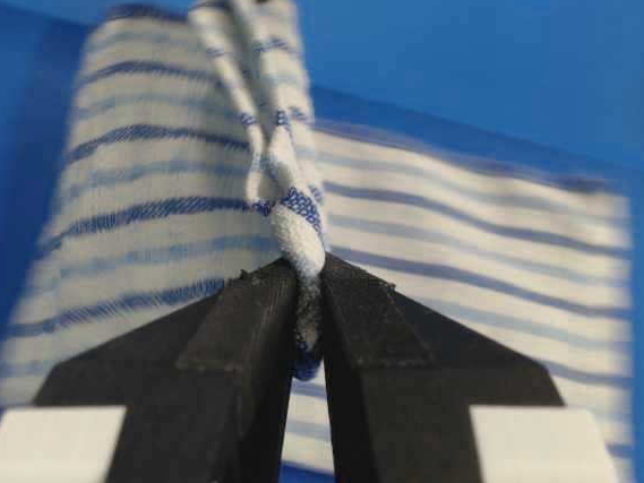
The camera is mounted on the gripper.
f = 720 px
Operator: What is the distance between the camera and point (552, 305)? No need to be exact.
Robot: That's 27 centimeters.
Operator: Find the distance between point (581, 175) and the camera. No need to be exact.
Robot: 30 centimeters.
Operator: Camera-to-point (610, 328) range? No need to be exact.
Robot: Around 27 centimeters.
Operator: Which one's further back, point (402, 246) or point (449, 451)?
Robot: Point (402, 246) sits farther back.
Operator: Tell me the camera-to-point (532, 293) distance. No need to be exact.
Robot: 27 centimeters from the camera.
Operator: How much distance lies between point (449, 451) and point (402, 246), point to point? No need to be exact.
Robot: 20 centimeters
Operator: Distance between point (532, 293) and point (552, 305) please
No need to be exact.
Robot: I get 1 centimeter.
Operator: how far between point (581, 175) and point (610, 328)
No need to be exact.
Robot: Straight line: 7 centimeters.
